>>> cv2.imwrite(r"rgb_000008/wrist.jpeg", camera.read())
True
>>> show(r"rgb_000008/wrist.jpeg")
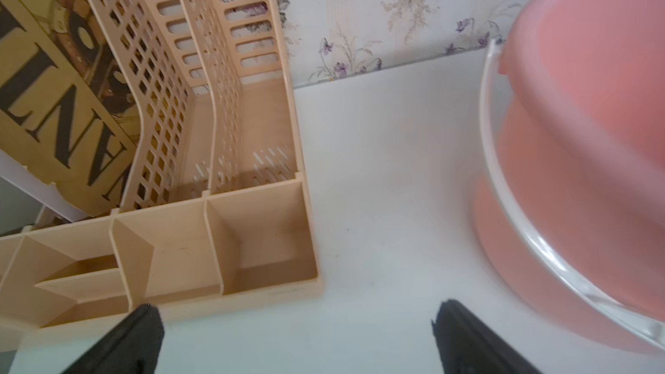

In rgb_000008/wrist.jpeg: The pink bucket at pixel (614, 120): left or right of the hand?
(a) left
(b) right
(b)
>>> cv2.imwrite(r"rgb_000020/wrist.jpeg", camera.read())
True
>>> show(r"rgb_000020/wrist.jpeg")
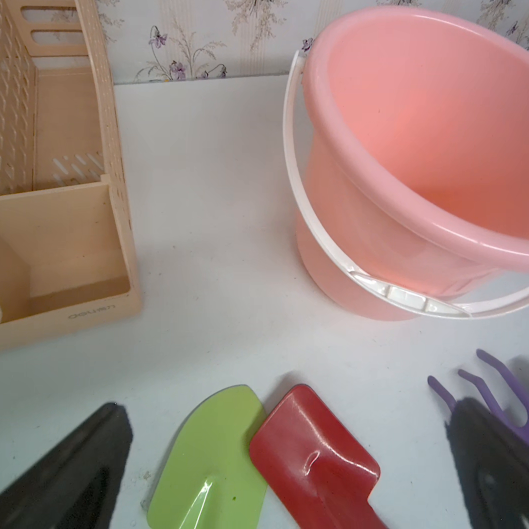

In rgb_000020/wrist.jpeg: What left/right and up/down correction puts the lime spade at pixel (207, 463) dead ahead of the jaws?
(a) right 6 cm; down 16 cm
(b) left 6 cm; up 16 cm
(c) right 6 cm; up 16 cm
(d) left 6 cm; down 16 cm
(d)
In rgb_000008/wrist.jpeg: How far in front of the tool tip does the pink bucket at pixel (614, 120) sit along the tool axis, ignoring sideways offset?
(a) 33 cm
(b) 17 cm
(b)
